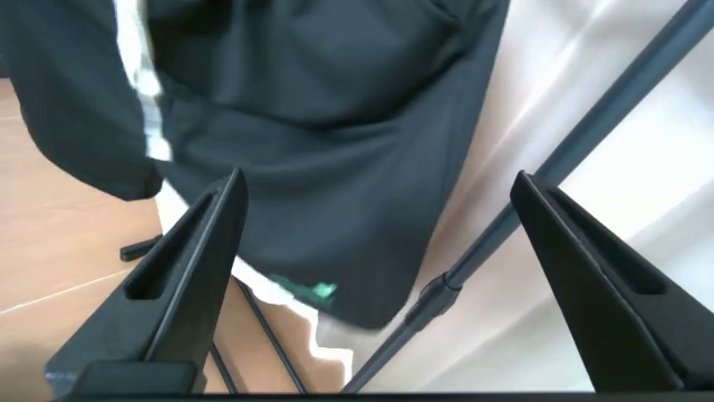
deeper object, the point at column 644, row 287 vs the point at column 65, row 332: the point at column 65, row 332
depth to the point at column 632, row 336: 84 mm
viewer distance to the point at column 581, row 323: 106 mm
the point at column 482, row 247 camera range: 313 mm
